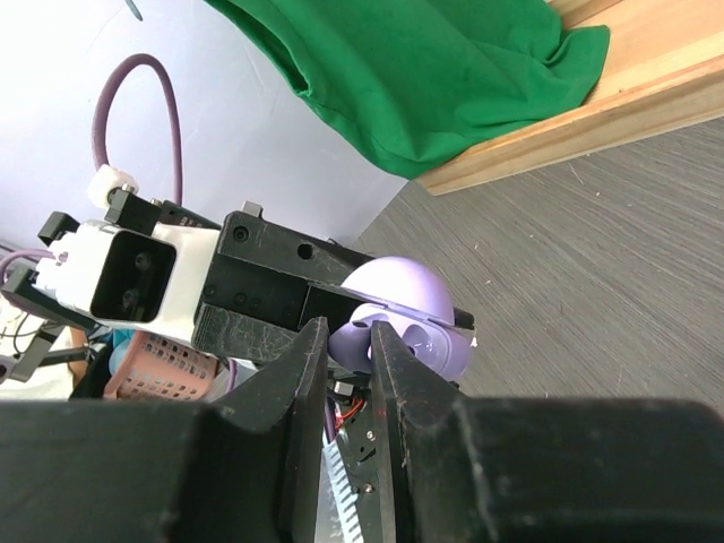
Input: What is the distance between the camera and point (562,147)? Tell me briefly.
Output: Relative to the camera, point (562,147) sits at a depth of 0.462 metres.
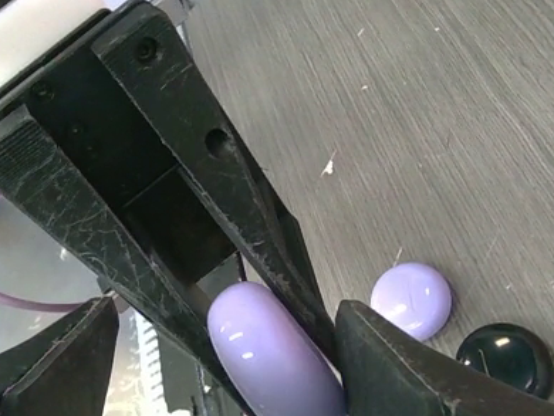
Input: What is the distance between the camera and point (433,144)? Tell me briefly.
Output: Relative to the camera, point (433,144) sits at a depth of 0.391 metres.
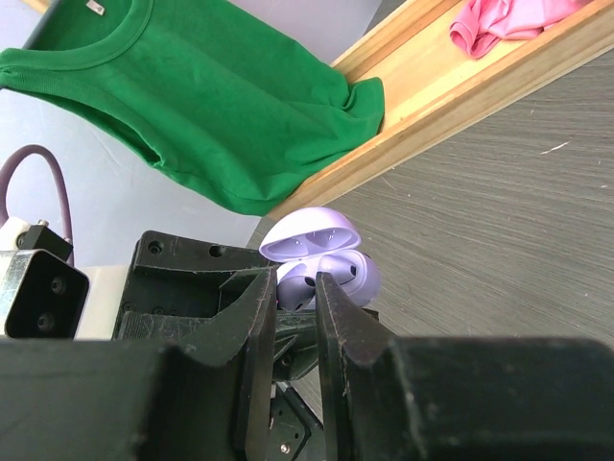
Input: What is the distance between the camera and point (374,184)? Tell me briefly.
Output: Relative to the camera, point (374,184) sits at a depth of 0.520 metres.
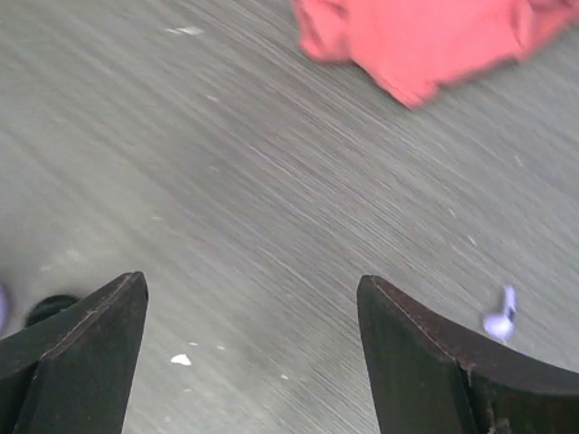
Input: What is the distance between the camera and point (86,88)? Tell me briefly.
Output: Relative to the camera, point (86,88) sits at a depth of 0.366 metres.
